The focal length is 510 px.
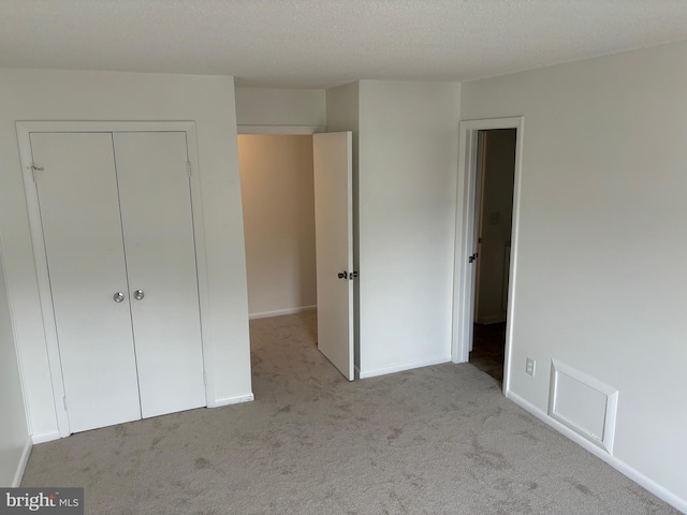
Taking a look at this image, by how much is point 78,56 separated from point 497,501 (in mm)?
3160

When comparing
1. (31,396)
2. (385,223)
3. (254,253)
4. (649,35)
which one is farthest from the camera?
(254,253)

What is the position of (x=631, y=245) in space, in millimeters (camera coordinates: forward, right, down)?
(2748, 1543, -66)

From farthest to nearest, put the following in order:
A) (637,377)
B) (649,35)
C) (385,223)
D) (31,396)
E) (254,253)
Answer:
(254,253) → (385,223) → (31,396) → (637,377) → (649,35)

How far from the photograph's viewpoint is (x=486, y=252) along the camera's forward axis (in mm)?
5277

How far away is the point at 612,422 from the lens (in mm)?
2945

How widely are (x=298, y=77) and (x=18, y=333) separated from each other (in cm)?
244

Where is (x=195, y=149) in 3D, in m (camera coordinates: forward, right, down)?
(3.38, -0.97, -0.71)

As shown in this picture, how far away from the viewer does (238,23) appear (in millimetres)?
1938

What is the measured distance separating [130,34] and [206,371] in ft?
7.72

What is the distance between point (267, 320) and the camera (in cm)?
568

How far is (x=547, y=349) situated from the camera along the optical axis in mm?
3404

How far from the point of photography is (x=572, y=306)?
3170 mm

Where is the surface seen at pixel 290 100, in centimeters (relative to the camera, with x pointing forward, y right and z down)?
(423, -44, -130)

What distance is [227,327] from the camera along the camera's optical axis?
12.1 feet

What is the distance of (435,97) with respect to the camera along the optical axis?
12.9 feet

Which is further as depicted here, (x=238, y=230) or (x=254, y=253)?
(x=254, y=253)

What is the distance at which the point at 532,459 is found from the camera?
3.06 m

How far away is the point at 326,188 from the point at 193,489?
2.39 metres

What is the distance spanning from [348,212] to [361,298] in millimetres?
703

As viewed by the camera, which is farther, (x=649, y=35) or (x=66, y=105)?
(x=66, y=105)

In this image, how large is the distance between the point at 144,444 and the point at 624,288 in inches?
120

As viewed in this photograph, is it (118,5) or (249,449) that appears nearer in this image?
(118,5)
